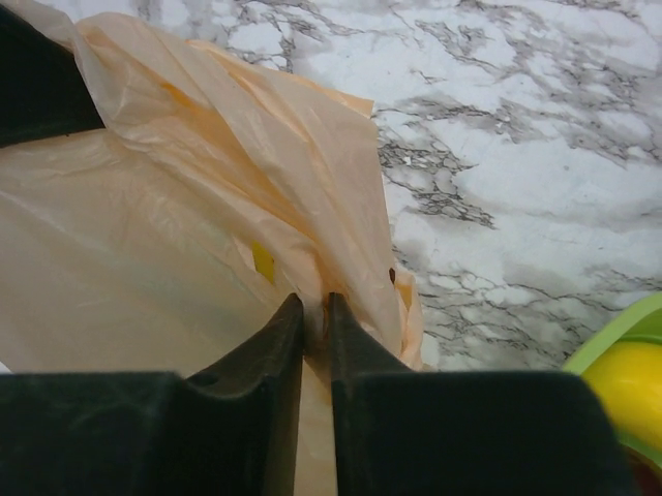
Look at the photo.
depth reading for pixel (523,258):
31.5 centimeters.
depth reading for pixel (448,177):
34.0 centimeters.
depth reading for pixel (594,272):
30.7 centimeters.
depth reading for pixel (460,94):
36.3 centimeters.
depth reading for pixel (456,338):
30.2 centimeters.
